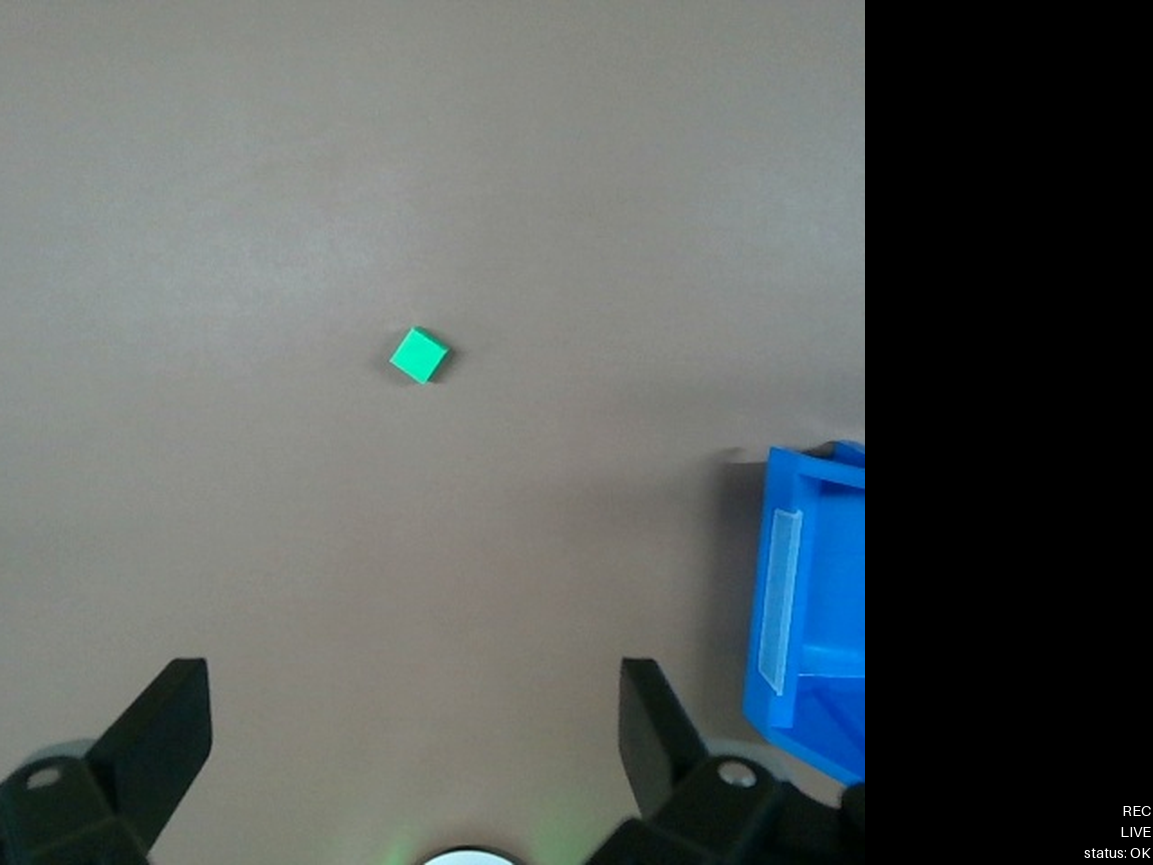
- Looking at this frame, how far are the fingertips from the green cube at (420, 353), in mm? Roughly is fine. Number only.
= 425
